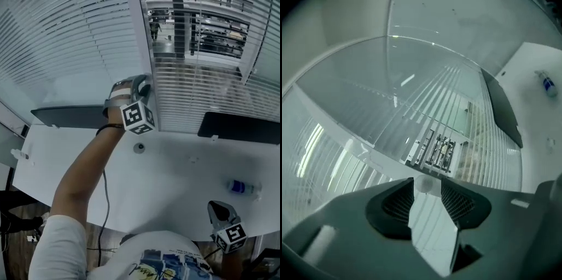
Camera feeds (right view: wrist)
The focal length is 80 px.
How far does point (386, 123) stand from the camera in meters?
0.197

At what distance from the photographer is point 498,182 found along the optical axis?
18.0 centimetres

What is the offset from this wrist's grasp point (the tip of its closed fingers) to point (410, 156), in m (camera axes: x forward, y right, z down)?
(0.064, -0.039, -0.016)

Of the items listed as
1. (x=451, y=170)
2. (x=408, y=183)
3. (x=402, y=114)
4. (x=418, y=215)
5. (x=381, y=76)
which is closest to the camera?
(x=408, y=183)

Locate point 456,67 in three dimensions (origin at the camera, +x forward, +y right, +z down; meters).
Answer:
(0.438, 0.232, -0.506)

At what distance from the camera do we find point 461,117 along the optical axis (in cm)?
24.7

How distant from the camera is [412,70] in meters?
0.311

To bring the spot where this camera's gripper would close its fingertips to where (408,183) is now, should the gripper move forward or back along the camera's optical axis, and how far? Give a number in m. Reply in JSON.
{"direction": "back", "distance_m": 0.025}

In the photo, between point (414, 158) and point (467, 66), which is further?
point (467, 66)

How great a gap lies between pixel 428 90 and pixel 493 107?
0.286 metres

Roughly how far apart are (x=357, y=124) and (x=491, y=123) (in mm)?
451

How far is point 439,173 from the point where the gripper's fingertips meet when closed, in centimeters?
6.2

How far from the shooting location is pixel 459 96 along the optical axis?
0.291 meters

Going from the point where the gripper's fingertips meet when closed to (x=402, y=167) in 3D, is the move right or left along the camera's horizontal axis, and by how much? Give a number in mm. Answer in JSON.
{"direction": "left", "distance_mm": 50}

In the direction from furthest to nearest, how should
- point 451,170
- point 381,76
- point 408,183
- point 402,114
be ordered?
point 381,76 > point 402,114 > point 451,170 > point 408,183

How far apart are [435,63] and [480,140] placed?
0.532m

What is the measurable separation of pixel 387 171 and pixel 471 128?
26.0 cm

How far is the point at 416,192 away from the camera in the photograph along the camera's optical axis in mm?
140

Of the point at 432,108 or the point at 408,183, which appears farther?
the point at 432,108

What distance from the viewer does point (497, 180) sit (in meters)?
0.182

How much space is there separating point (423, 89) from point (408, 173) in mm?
276

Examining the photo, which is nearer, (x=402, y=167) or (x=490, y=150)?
(x=402, y=167)

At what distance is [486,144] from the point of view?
0.734 ft

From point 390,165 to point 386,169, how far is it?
1.0 centimetres

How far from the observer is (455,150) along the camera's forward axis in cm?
19.8

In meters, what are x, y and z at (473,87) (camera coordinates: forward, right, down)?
(0.363, 0.281, -0.296)

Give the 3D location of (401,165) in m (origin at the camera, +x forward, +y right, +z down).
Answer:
(0.143, -0.037, 0.046)
